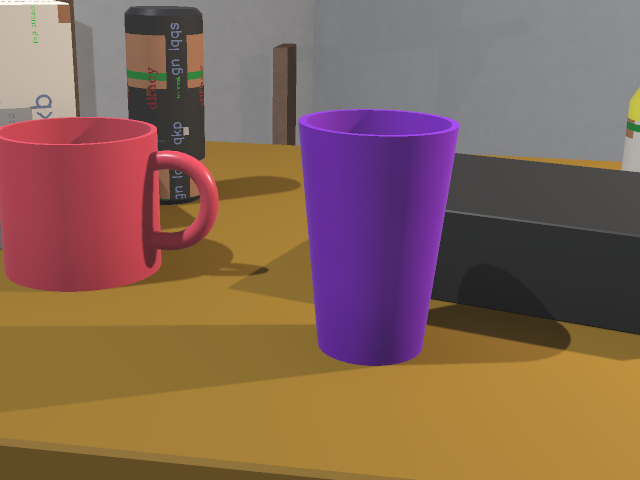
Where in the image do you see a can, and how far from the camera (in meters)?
[168, 86], 0.611 meters

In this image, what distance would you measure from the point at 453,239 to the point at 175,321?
143mm

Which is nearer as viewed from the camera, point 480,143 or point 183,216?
point 183,216

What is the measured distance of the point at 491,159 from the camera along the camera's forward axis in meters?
0.573

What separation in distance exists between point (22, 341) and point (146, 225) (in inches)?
4.04

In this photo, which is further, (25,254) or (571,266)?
(25,254)

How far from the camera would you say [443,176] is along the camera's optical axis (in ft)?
1.218

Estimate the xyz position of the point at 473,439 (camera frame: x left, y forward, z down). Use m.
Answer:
(-0.056, 0.331, 0.073)

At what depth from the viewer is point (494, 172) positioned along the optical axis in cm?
53.8

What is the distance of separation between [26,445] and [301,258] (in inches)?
9.25

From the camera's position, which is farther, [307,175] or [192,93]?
[192,93]

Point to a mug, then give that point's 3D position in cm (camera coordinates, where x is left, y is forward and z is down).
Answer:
(90, 202), at (11.6, 45.8, -1.9)

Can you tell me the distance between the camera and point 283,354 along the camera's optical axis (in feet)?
1.311

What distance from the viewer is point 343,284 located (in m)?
0.379

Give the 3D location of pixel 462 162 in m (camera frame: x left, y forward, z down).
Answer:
(-0.089, 0.563, -0.048)

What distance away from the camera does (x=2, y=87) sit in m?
0.510

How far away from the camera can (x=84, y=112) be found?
11.447 ft

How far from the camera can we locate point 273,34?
13.207 ft

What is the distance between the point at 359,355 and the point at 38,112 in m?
0.256
